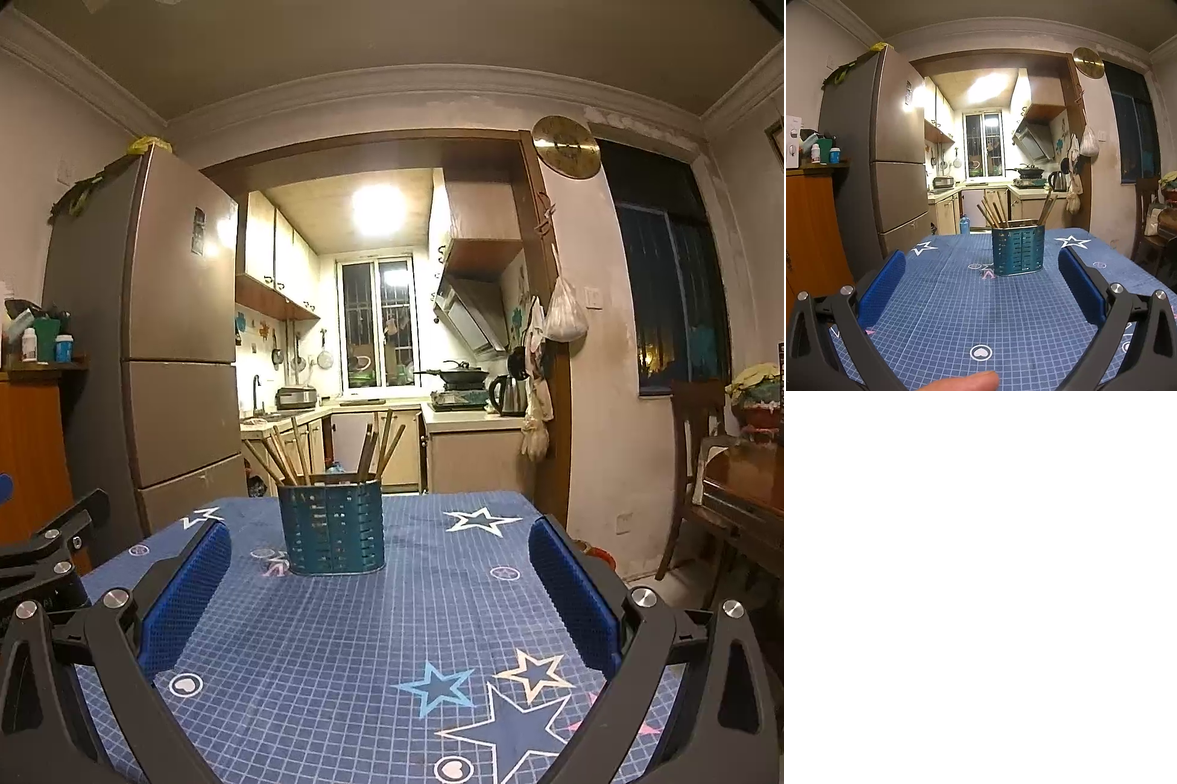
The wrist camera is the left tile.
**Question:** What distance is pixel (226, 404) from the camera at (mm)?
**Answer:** 1257

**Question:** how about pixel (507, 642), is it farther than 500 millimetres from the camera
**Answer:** no

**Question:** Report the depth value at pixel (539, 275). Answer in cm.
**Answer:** 146.3

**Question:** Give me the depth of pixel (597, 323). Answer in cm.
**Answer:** 135.8

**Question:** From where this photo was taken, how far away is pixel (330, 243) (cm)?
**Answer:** 329.6

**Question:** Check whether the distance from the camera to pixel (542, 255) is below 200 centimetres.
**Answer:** yes

